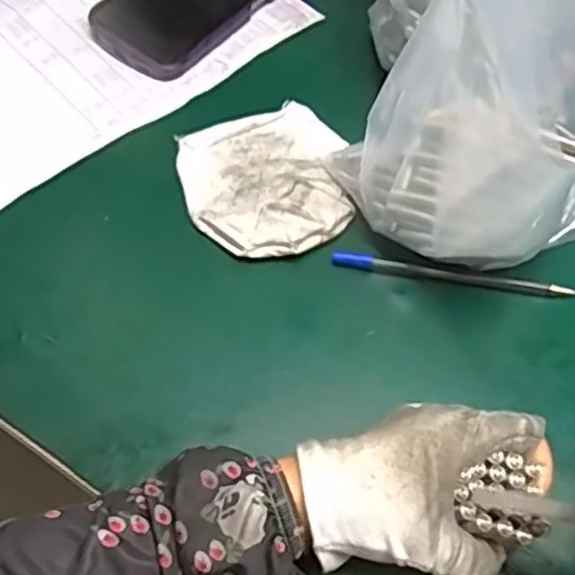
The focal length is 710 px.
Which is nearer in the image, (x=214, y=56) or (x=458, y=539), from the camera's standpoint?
(x=458, y=539)

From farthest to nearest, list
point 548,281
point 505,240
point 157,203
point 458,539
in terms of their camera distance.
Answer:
point 157,203 > point 548,281 > point 505,240 > point 458,539

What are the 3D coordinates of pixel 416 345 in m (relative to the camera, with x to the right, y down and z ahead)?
(0.074, 0.034, 0.399)

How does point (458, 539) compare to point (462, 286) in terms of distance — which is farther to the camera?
point (462, 286)

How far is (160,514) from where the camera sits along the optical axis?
0.28m

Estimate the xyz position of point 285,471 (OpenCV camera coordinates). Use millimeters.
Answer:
(0, 79, 297)

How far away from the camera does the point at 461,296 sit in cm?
41.6

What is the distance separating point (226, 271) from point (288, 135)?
0.12 metres

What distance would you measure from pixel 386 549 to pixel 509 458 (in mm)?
67

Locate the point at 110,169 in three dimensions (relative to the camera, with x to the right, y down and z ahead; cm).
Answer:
(-11.2, -7.3, 48.6)

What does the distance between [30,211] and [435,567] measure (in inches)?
13.17

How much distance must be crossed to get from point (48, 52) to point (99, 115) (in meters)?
0.07

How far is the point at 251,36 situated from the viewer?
1.845 feet

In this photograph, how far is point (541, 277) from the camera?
1.378 feet

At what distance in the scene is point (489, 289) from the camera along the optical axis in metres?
0.42

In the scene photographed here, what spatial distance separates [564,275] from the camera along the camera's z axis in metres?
0.42

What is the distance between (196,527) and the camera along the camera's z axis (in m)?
0.28

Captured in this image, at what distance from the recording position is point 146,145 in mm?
498

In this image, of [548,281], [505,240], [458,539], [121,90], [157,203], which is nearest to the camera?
[458,539]

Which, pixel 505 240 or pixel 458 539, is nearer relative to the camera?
pixel 458 539

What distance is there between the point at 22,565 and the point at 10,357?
0.17 meters

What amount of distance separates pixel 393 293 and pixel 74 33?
0.31 meters

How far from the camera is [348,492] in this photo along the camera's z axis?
28.8 centimetres
